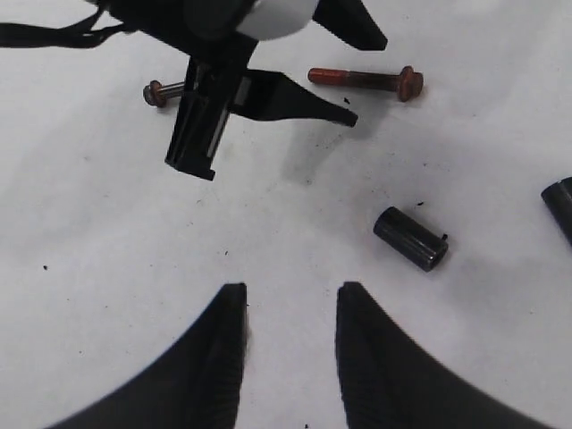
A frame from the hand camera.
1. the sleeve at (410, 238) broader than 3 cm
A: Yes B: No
B: No
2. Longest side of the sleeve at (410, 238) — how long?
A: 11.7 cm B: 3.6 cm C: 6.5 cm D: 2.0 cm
B: 3.6 cm
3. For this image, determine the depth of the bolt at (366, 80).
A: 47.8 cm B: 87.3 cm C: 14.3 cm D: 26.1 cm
D: 26.1 cm
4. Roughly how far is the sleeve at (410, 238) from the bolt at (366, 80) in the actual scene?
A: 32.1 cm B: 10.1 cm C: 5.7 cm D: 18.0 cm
B: 10.1 cm
